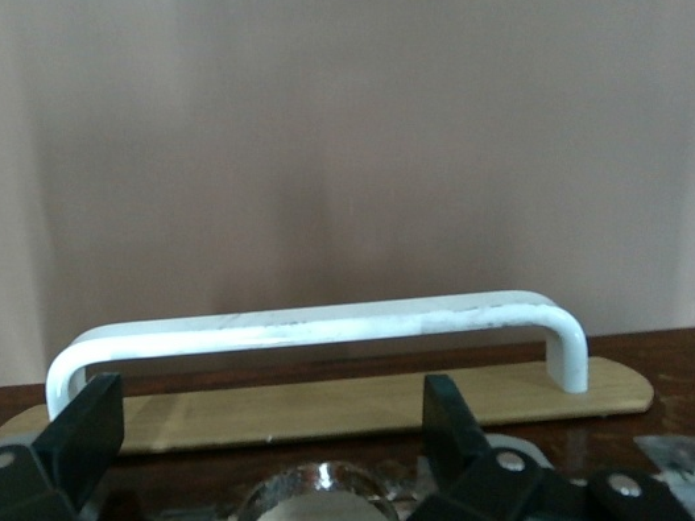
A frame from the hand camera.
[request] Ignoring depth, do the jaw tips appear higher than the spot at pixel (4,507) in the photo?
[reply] yes
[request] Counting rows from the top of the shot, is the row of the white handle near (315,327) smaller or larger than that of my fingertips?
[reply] smaller
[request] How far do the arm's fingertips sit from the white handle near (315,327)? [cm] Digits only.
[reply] 2.8
